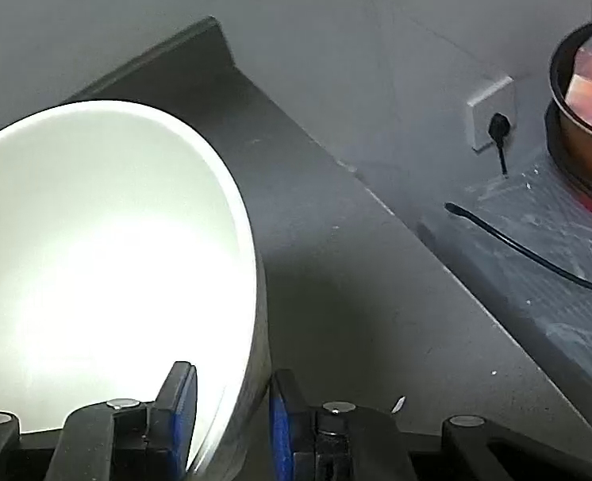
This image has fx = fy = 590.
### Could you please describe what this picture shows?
A black gripper with blue inner pads is at the edge of a large white bowl on a dark grey surface, with a wall socket, a black cable and part of a round dark-rimmed container to the right.

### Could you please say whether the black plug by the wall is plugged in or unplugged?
Plugged in.

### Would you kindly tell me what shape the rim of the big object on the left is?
Its rim is rounded and curved.

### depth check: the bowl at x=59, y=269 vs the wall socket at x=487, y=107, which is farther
the wall socket

